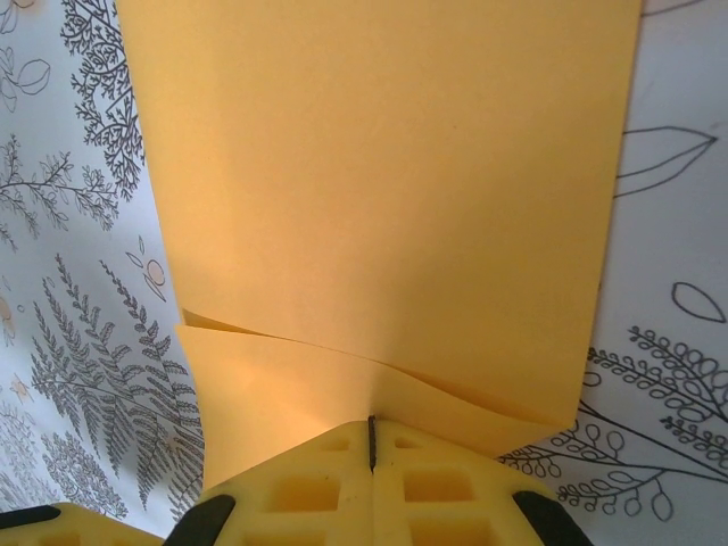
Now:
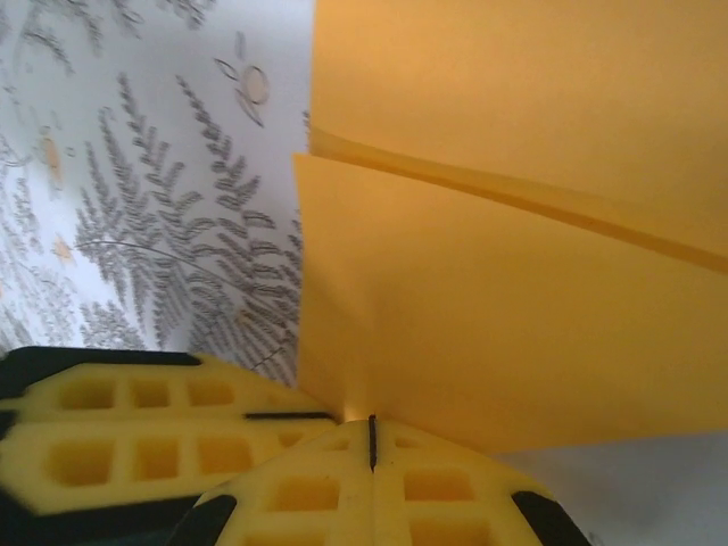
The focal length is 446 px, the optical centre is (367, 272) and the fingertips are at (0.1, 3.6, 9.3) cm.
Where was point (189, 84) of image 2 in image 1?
[109, 267]
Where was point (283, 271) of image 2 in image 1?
[198, 407]
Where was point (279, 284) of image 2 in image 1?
[197, 417]
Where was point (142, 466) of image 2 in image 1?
out of view
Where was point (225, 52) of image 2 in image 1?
[132, 248]
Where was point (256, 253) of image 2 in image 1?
[177, 392]
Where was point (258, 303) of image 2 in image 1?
[186, 431]
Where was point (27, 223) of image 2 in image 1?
out of view
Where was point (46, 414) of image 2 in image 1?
out of view
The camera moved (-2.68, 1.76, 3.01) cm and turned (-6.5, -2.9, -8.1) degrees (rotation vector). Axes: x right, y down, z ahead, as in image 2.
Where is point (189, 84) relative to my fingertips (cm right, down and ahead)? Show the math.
In image 1: (109, 267)
Lens distortion: small
Without the rotation = (109, 267) rotated by (6.5, 2.9, 8.1) degrees = (142, 183)
Disparity in y = 183 - 84 = 99 px
Pixels from centre = 183 - 272 = -89 px
Depth = (focal length * move down - pixels from centre * move ahead) / disparity = (446 * 1.76 - (-89) * 3.01) / 99 = (784.96 - (-267.89)) / 99 = 1052.85 / 99 = 10.6 cm
Right of the camera = (x - centre x) * depth / focal length = (189 - 367) * 10.6 / 446 = -4.2 cm
Down from the camera = (y - centre y) * depth / focal length = (84 - 272) * 10.6 / 446 = -4.5 cm
Offset = (right, down, depth) - fingertips = (-4.2, -4.5, 10.6) - (0.1, 3.6, 9.3) = (-4.3, -8.1, 1.3) cm
Would the fingertips close on that exact spot? no
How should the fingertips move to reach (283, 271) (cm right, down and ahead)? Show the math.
In image 1: (198, 407)
Lens distortion: small
Without the rotation = (198, 407) rotated by (6.5, 2.9, 8.1) degrees = (214, 329)
Disparity in x = 214 - 283 = -69 px
Pixels from centre = 214 - 367 = -153 px
Depth = (focal length * move right - pixels from centre * move ahead) / disparity = (446 * (-2.68) - (-153) * 3.01) / (-69) = (-1195.28 - (-460.53)) / (-69) = -734.75 / (-69) = 10.6 cm
Right of the camera = (x - centre x) * depth / focal length = (283 - 367) * 10.6 / 446 = -2.0 cm
Down from the camera = (y - centre y) * depth / focal length = (271 - 272) * 10.6 / 446 = 0.0 cm
Offset = (right, down, depth) - fingertips = (-2.0, 0.0, 10.6) - (0.1, 3.6, 9.3) = (-2.1, -3.6, 1.3) cm
Would the fingertips close on that exact spot? no
